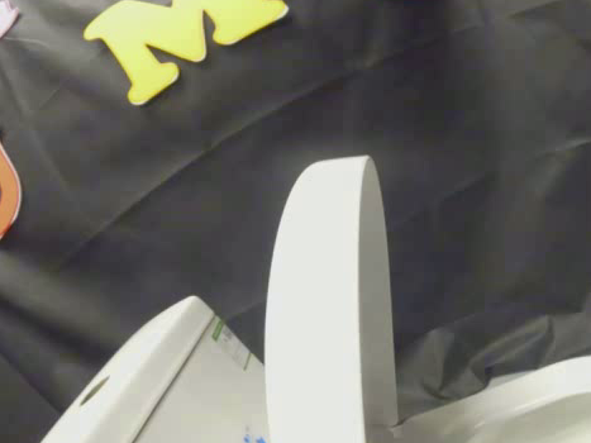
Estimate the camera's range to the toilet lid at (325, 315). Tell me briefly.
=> The toilet lid at (325, 315) sits about 142 millimetres away.
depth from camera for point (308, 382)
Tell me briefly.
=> Approximately 132 millimetres.
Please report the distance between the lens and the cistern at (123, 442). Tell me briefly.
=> The cistern at (123, 442) sits about 259 millimetres away.
